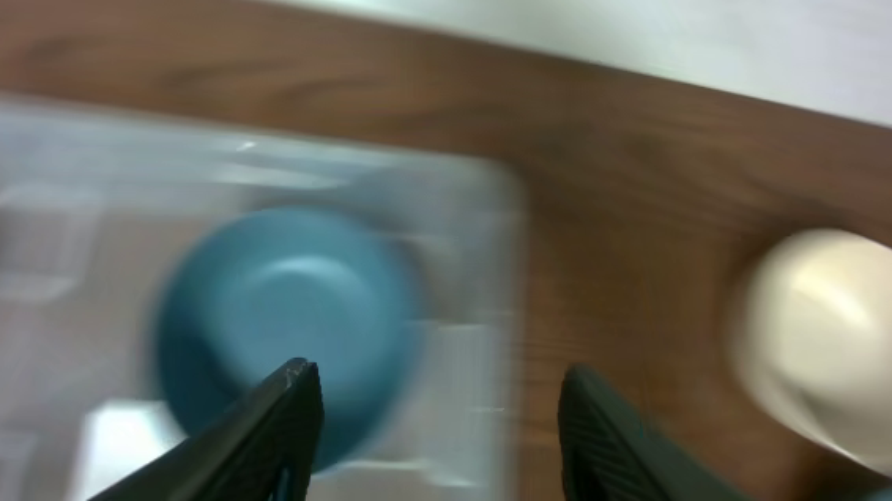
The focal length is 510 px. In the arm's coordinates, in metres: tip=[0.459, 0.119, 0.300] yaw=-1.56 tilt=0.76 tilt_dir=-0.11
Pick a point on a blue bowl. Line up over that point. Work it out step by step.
Blue bowl: at (292, 287)
Spot straight below the gripper: (390, 392)
Gap right in the picture ≈ -0.073 m
Gap up in the picture ≈ 0.071 m
Picture right, in the arm's axes = (cos(yaw), sin(yaw)) = (cos(-1.56), sin(-1.56)) = (0.011, -1.000)
Picture up, in the arm's axes = (-sin(yaw), cos(yaw)) = (1.000, 0.011)
Move = gap right × picture right + gap up × picture up = -0.073 × (0.011, -1.000) + 0.071 × (1.000, 0.011) = (0.070, 0.074) m
New position = tip + move = (0.459, 0.119) + (0.070, 0.074) = (0.529, 0.193) m
Length of the move = √(0.070² + 0.074²) = 0.102 m
Lined up already (within 0.02 m)? 0.102 ≥ 0.02, so no
